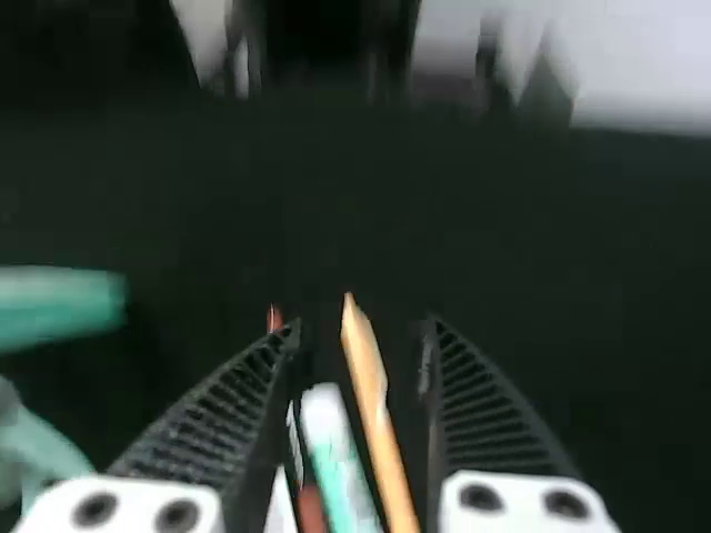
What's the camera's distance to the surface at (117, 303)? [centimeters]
29.6cm.

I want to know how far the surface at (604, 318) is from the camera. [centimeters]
29.9cm.

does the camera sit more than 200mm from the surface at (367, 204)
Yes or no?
Yes.

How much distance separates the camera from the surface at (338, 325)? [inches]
11.5in.

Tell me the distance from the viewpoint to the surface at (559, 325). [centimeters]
29.5cm.

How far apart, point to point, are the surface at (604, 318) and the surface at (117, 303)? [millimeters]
288mm.

